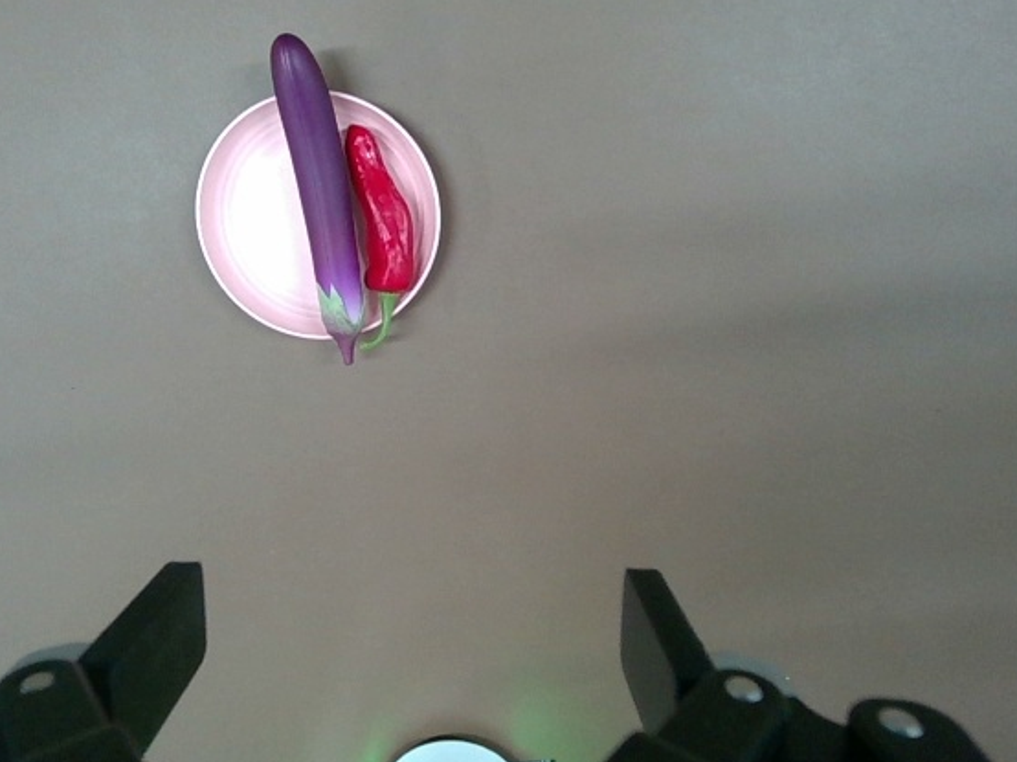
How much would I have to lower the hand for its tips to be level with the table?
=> around 45.6 centimetres
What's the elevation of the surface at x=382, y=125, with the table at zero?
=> around 1.7 centimetres
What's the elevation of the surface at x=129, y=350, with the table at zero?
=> around 0.0 centimetres
